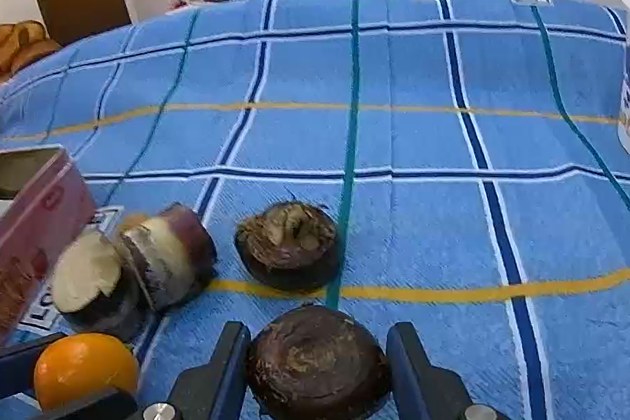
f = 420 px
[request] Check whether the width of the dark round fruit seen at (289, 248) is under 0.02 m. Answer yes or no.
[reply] No
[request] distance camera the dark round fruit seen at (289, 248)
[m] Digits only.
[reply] 0.169
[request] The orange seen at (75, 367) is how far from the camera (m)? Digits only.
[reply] 0.119
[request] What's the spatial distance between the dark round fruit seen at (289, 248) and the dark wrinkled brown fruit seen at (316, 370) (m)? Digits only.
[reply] 0.071
